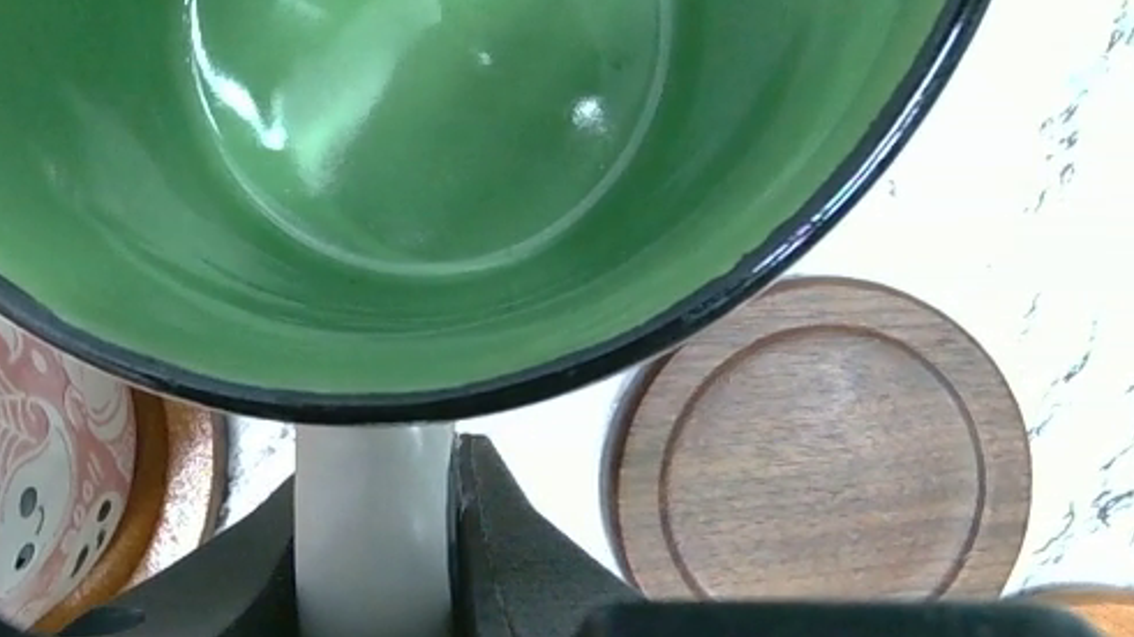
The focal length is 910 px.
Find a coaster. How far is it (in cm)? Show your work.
Location: (827, 444)
Endpoints: (610, 439), (1026, 439)
Span in pixels = 1026 - 610 = 416 px
Actual span ≈ 8.8 cm
Distance from the camera = focal length · actual span / span in pixels = 910 · 8.8 / 416 = 19.3 cm
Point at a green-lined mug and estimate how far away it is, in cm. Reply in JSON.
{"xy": [319, 98], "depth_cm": 16.2}
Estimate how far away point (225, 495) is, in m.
0.194
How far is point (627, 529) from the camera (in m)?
0.189
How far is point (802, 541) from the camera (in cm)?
19.0
